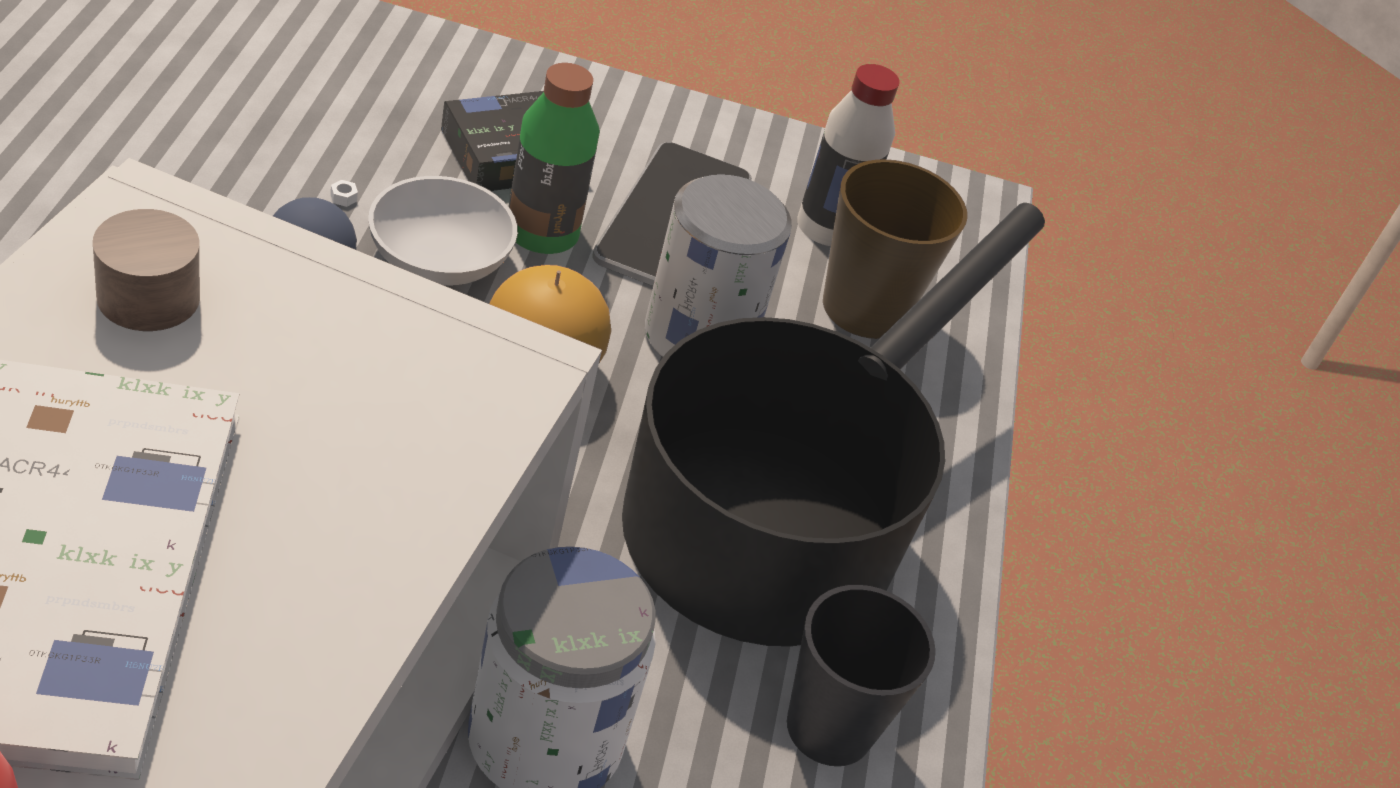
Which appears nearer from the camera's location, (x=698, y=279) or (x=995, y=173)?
(x=698, y=279)

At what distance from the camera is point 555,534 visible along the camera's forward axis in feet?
2.971

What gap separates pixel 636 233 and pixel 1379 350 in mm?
1977

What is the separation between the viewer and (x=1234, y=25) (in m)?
3.424

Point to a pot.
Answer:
(791, 458)

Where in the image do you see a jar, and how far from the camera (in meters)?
[561, 670], 0.759 meters

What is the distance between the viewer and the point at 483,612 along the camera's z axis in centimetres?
89.0

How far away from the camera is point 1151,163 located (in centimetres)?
300.4

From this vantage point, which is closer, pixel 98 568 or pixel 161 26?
pixel 98 568

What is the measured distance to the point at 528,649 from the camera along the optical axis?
0.762 meters

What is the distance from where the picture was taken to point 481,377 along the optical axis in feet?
2.605

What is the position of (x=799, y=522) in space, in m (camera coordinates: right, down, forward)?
(0.059, 0.077, 1.000)

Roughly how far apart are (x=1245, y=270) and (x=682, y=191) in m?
2.032

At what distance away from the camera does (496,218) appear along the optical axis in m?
1.114

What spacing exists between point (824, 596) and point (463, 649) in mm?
189

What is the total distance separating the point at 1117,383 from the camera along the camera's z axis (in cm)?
255.8

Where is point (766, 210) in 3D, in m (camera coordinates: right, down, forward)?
(0.041, -0.113, 1.031)

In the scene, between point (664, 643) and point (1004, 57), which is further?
point (1004, 57)

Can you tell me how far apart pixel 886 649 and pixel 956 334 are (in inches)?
13.08
